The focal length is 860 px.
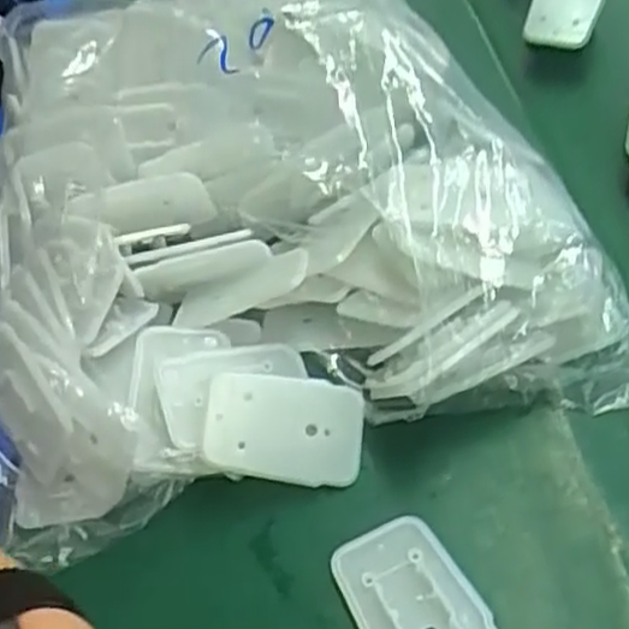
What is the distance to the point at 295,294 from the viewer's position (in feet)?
1.292

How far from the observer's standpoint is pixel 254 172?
0.418 meters

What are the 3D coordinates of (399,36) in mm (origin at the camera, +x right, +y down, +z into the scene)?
(41, -134, 418)

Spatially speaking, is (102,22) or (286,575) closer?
(286,575)

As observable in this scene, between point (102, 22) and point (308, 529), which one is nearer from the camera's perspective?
point (308, 529)

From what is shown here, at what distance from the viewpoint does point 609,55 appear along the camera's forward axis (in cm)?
51.4

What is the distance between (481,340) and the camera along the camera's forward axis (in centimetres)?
35.8

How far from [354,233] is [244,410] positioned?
9.7 centimetres

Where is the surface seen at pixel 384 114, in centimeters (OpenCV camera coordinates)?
(3.3, -9.5, 41.4)

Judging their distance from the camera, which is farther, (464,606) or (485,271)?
(485,271)

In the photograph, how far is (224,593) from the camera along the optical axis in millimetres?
338

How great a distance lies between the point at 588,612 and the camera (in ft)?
1.020

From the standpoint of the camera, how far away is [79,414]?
0.357m

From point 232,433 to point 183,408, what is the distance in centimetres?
2.4

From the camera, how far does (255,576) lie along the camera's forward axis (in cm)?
34.0

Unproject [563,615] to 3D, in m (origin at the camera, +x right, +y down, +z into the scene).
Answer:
(0.091, 0.110, 0.312)

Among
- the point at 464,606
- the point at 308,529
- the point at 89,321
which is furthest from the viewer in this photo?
the point at 89,321

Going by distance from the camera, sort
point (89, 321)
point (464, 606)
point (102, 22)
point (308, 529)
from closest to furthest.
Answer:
point (464, 606) → point (308, 529) → point (89, 321) → point (102, 22)

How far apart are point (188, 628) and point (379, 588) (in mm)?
75

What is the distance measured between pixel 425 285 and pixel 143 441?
0.134 m

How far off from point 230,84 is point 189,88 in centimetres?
2.2

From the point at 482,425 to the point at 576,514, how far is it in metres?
0.055

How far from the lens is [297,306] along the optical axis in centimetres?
40.6
